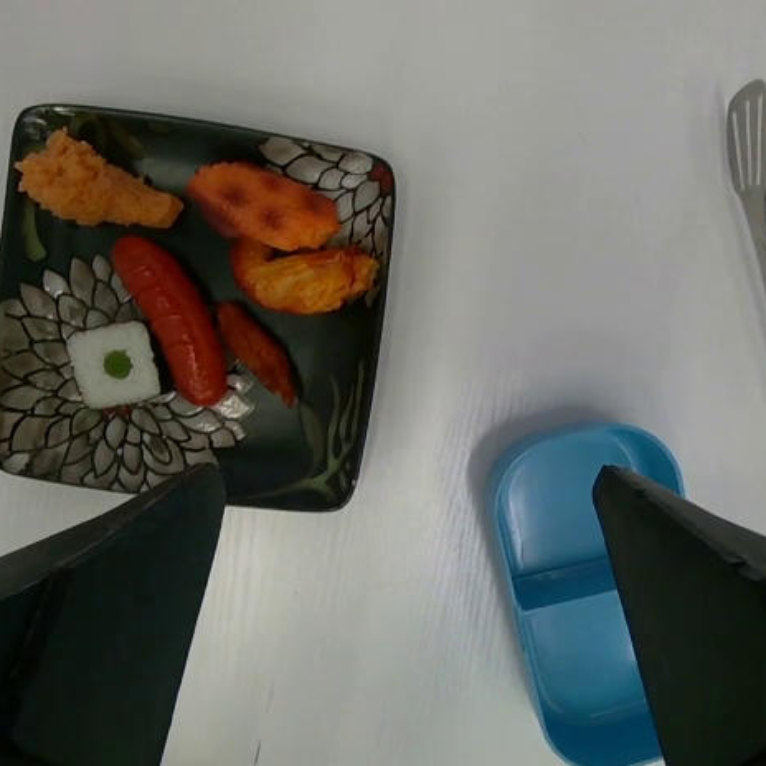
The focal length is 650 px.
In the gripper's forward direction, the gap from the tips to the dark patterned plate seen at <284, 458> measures 122 mm.
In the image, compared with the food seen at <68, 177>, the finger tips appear lower.
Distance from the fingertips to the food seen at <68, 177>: 257 mm.
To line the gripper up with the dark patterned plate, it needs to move 73 mm to the left.
